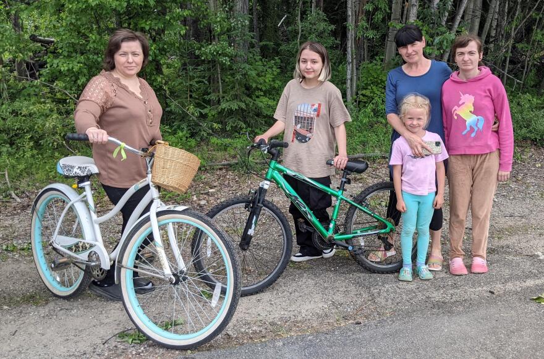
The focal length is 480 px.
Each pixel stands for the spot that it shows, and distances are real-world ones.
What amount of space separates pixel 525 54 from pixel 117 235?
973 cm

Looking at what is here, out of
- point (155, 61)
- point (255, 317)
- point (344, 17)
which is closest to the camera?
point (255, 317)

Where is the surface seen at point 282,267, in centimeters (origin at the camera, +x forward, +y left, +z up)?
(395, -8, -72)

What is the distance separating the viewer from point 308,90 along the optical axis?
398 centimetres

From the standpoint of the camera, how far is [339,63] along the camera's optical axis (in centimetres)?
1112

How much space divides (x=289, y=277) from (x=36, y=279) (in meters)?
2.21

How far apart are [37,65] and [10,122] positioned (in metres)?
2.22

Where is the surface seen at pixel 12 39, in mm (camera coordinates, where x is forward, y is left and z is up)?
(6789, 3637, 1968)

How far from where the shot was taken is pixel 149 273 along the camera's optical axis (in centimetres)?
308

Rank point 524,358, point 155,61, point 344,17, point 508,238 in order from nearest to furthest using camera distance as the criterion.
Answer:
point 524,358
point 508,238
point 155,61
point 344,17

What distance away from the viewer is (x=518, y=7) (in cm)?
988

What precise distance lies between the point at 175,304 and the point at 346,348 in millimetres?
1334

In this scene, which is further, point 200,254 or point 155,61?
point 155,61

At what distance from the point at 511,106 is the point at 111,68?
8.49 meters

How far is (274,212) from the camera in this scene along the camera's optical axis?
3.82m

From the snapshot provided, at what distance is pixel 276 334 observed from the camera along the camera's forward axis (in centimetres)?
329

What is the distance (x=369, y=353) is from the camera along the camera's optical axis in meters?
3.04

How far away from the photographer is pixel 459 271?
13.5ft

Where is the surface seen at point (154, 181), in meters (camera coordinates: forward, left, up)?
(2.97, 0.72, -0.02)

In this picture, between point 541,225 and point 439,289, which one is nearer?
point 439,289

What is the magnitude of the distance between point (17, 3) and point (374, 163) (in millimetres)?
5826

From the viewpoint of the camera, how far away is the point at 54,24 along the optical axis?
23.0 ft

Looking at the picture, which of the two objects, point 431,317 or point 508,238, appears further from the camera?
point 508,238
